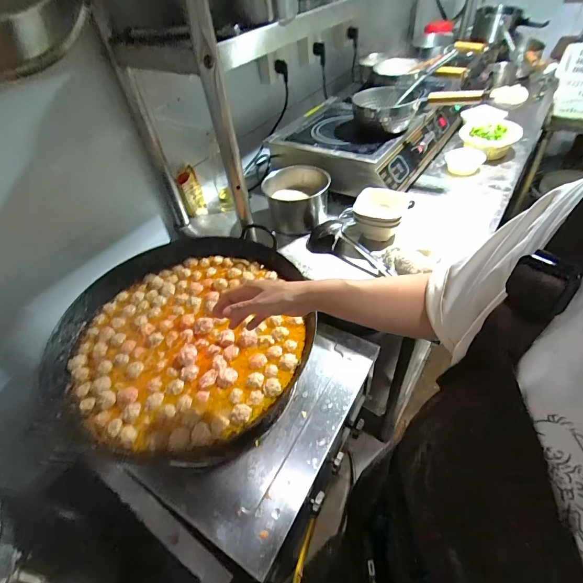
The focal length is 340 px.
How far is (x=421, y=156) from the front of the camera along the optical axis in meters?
0.96

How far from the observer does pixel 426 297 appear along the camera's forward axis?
39.3cm

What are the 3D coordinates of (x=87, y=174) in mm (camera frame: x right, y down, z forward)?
(-482, -276, 792)

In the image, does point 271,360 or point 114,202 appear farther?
point 114,202

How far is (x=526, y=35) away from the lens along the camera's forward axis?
1.50m

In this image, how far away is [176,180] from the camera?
896 mm

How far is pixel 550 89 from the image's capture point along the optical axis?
1357mm

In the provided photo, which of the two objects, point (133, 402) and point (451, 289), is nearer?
point (451, 289)

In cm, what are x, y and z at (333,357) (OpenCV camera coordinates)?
(9.3, 14.7, 74.3)

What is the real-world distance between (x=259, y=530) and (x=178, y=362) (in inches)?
11.87

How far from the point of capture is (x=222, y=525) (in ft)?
1.79

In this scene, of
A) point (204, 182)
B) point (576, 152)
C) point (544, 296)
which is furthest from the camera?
point (576, 152)

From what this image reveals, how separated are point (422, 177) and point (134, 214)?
2.679ft

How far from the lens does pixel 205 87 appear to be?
59.7 cm

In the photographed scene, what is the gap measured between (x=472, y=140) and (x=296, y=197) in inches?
23.56

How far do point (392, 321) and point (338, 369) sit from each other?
1.075ft

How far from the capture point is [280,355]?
58.2cm

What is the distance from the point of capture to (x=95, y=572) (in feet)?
2.16

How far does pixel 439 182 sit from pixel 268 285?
2.527 feet

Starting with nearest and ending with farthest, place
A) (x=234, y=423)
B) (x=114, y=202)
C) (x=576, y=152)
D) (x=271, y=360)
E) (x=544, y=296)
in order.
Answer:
(x=544, y=296) < (x=234, y=423) < (x=271, y=360) < (x=114, y=202) < (x=576, y=152)

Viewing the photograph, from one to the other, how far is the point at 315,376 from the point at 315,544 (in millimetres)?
725

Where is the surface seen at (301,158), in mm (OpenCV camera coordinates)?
(28, -387, 976)

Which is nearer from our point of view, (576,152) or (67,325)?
(67,325)
